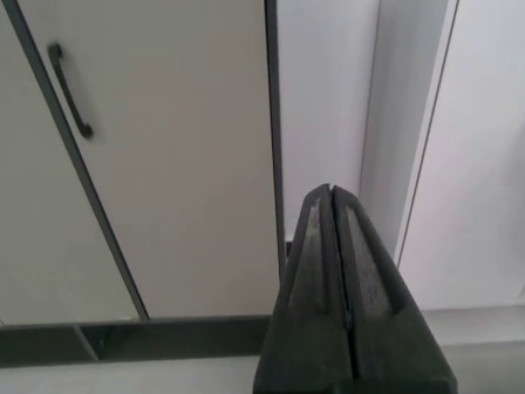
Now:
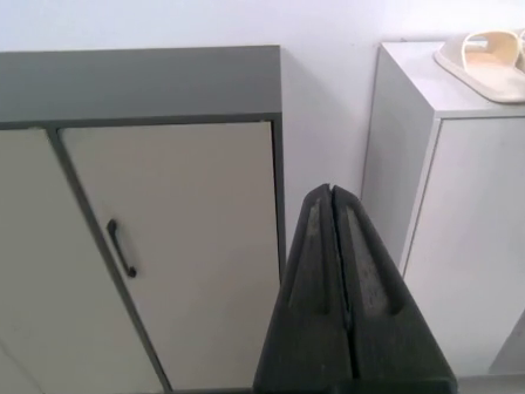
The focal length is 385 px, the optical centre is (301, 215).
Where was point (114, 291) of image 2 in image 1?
[68, 160]
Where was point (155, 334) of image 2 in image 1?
[122, 231]
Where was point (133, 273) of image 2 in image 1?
[88, 133]
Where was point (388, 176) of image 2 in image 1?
[403, 32]
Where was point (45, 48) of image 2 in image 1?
out of view
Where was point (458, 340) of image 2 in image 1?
[486, 250]
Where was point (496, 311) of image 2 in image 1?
out of view
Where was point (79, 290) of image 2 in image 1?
[24, 157]
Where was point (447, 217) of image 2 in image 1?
[480, 48]
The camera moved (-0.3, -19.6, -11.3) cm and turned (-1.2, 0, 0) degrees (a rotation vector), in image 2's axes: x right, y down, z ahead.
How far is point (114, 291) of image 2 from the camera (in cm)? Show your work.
Match in image 1: (68, 160)
Lens distortion: small
With the camera's turn undone = (68, 160) rotated by (1.2, 0, 0) degrees = (67, 152)
Shift in y = 152 − 291 = -139 px
Pixels from centre = 152 − 215 = -63 px
Depth = (focal length × move down − pixels from centre × move ahead) ÷ shift = (385 × (-19.6) − (-63) × (-11.3)) ÷ (-139) = (-7546 − 711.9) ÷ (-139) = -8257.9 ÷ (-139) = 59.4 cm
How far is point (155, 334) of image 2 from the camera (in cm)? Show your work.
Match in image 1: (122, 231)
Lens distortion: small
With the camera's turn undone = (122, 231) rotated by (1.2, 0, 0) degrees = (122, 223)
Shift in y = 223 − 334 = -111 px
Pixels from centre = 223 − 215 = 8 px
Depth = (focal length × move down − pixels from centre × move ahead) ÷ shift = (385 × (-19.6) − 8 × (-11.3)) ÷ (-111) = (-7546 − (-90.4)) ÷ (-111) = -7455.6 ÷ (-111) = 67.2 cm
